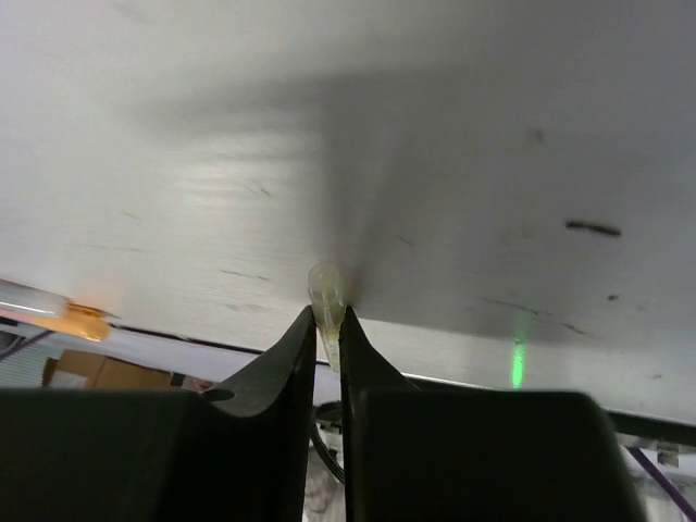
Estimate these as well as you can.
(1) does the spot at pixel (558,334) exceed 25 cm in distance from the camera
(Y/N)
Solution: N.
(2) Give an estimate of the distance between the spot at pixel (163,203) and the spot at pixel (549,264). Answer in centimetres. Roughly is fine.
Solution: 9 cm
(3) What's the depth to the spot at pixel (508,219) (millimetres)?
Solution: That's 74 mm.
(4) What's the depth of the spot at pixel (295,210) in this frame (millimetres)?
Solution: It's 88 mm away.
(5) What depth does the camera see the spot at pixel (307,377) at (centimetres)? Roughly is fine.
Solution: 12 cm.
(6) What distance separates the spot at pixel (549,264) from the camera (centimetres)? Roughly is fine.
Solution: Roughly 8 cm from the viewpoint.
